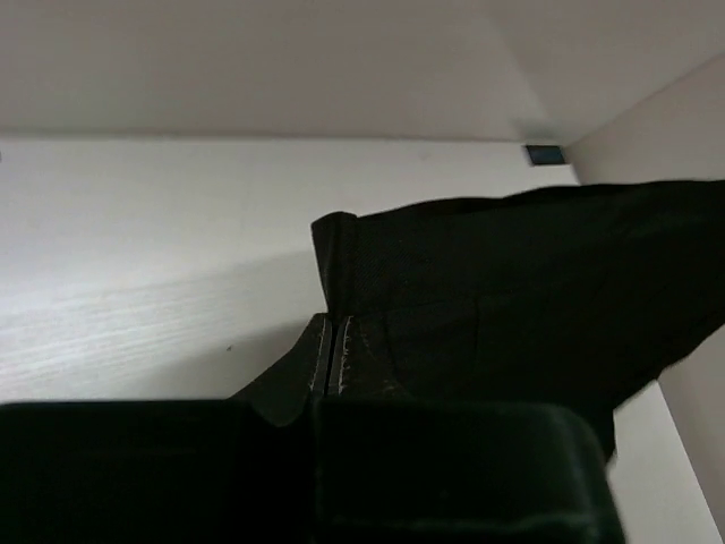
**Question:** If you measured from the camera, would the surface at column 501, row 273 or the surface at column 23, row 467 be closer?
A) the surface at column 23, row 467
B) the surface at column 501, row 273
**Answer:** A

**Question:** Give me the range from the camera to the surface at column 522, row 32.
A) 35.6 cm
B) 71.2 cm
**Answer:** A

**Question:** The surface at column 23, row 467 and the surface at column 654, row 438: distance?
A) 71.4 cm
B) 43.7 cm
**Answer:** A

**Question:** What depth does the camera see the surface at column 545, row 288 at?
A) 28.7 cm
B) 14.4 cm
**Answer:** A

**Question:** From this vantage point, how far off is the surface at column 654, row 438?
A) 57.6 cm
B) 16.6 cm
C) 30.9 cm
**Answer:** A

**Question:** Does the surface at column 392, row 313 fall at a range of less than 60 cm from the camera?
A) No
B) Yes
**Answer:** B

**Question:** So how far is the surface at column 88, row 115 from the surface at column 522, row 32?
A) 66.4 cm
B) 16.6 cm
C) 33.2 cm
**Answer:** C

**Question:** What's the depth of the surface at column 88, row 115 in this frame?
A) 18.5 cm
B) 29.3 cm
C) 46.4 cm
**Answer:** B

